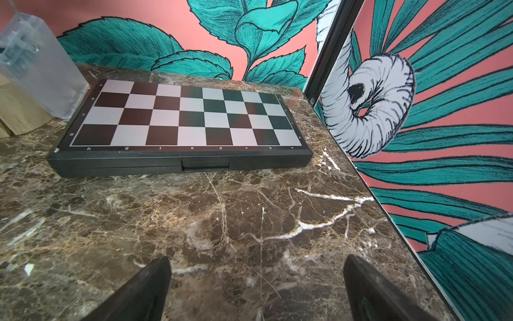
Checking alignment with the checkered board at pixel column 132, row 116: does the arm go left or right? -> That's left.
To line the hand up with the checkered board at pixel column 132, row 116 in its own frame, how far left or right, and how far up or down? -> The gripper should go 149 mm left and 40 mm up.
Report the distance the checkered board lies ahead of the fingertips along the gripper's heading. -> 155 mm more.
